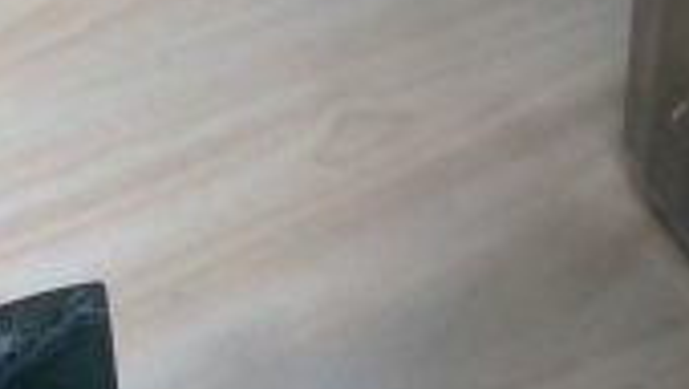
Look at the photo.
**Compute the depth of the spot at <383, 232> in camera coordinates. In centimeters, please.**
16.5 centimeters

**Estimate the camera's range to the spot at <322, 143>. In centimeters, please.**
18.0 centimeters

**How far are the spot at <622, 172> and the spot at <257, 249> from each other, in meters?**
0.071 meters

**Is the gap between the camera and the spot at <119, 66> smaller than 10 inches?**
yes

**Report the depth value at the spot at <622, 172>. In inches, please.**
6.6 inches

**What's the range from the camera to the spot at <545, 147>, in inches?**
6.8 inches

